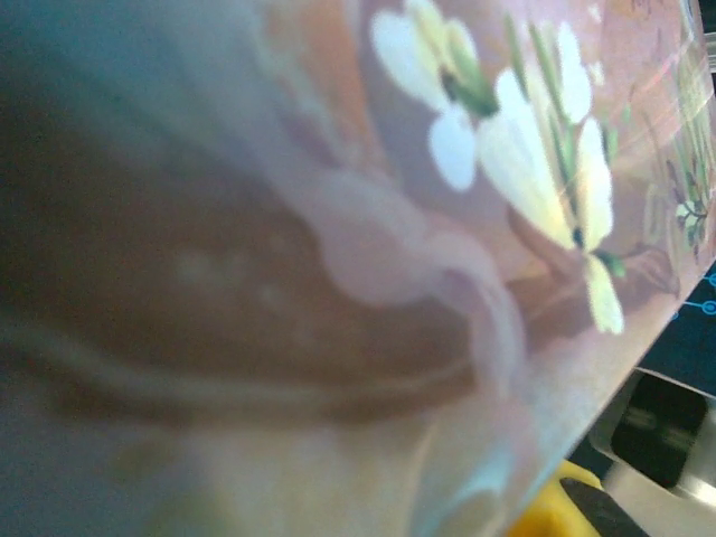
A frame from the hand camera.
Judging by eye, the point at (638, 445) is 17.6 centimetres from the camera.
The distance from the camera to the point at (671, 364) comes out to 56.6 centimetres.
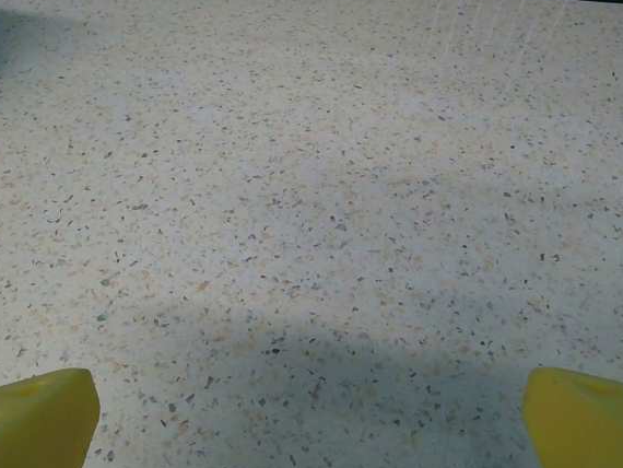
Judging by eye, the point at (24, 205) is 21.3 centimetres from the camera.
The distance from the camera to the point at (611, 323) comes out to 18.2 centimetres.
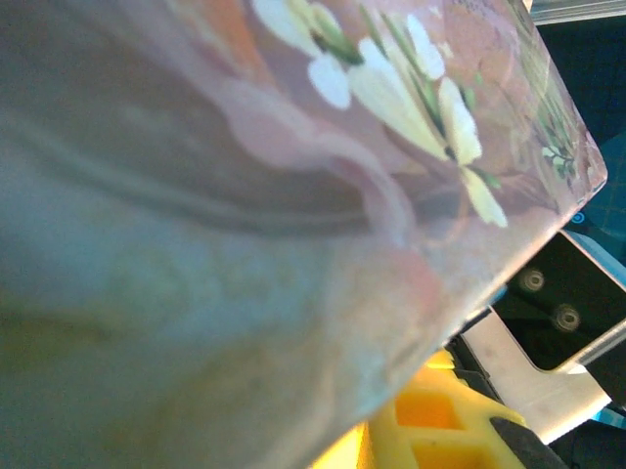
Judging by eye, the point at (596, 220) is 59.0 centimetres from the camera.
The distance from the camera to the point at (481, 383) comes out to 14.5 centimetres.
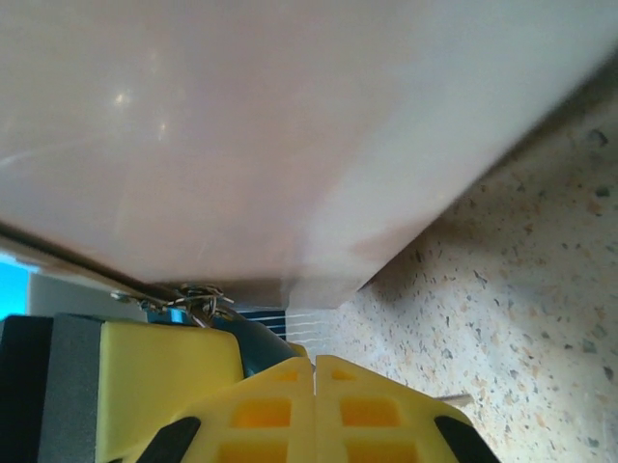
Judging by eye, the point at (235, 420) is 6.8 centimetres from the camera.
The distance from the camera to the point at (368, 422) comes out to 7.2 centimetres.
